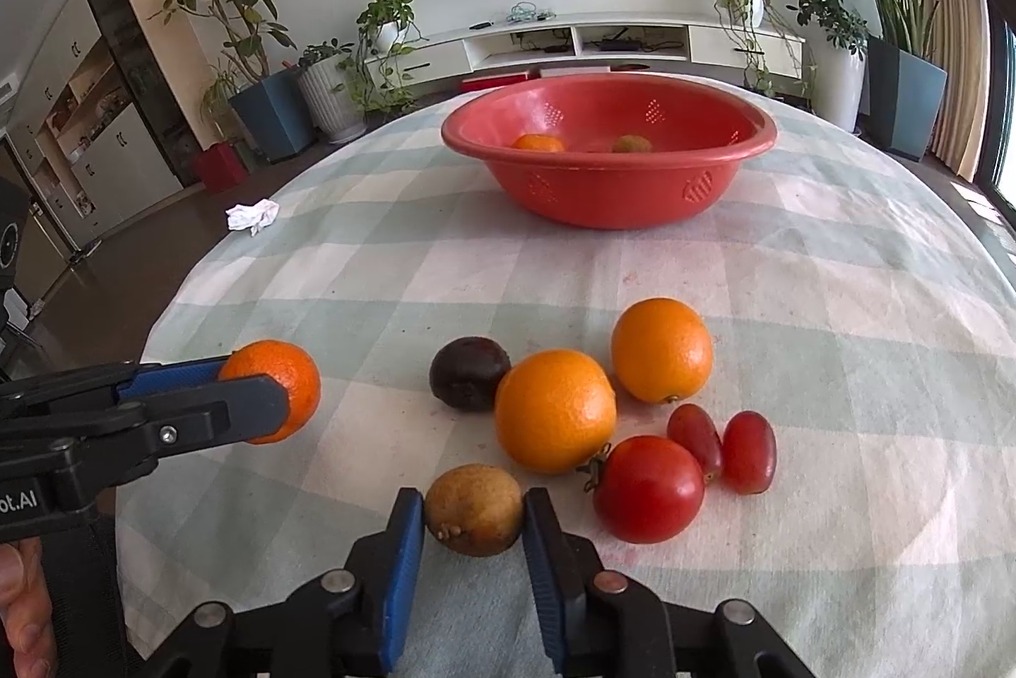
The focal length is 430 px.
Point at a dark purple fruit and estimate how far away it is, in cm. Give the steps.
Location: (469, 372)
Endpoints: (452, 407), (483, 337)
Size in the image = sqrt((483 - 452)^2 + (407 - 337)^2) = 77 px
True size: about 2.8 cm
Distance = focal length * true size / size in the image = 430 * 2.8 / 77 = 15.6 cm
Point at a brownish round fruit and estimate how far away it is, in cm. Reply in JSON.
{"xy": [475, 523], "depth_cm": 10.9}
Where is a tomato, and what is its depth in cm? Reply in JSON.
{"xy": [648, 487], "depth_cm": 10.6}
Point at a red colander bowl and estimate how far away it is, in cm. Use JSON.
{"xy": [610, 201], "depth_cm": 18.1}
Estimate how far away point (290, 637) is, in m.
0.061
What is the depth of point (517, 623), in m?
0.114
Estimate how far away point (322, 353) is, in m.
0.207
